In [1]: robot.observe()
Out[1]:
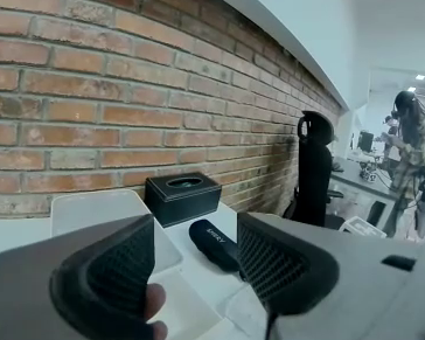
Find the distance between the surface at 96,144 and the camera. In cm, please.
36.7cm
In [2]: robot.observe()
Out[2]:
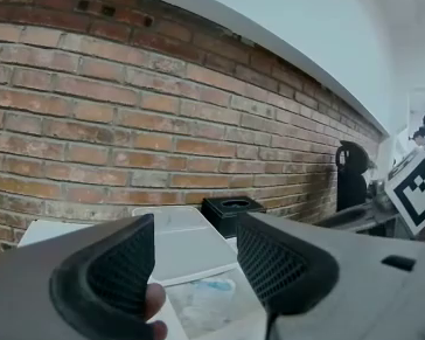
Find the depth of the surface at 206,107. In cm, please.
53.5cm
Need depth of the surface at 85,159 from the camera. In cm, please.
40.2cm
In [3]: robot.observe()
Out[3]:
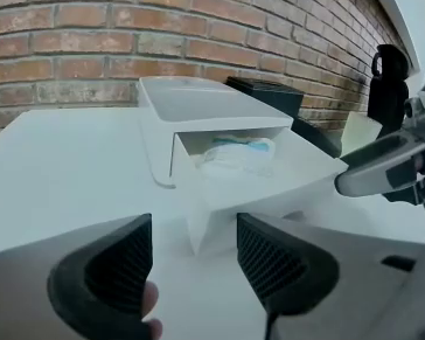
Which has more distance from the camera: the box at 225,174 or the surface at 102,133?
the surface at 102,133
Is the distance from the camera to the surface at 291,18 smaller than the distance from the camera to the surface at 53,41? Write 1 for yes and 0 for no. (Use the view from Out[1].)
0
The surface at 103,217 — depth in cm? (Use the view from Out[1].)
31.3cm
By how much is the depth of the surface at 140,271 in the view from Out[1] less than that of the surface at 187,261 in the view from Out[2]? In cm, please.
25.5cm
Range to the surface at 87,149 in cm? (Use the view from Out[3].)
22.6cm
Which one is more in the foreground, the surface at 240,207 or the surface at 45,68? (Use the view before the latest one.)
the surface at 45,68
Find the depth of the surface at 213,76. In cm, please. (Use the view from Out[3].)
42.8cm
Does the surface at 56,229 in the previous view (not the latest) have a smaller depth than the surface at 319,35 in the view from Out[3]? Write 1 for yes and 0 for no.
1
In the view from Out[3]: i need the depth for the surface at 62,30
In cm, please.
21.0cm
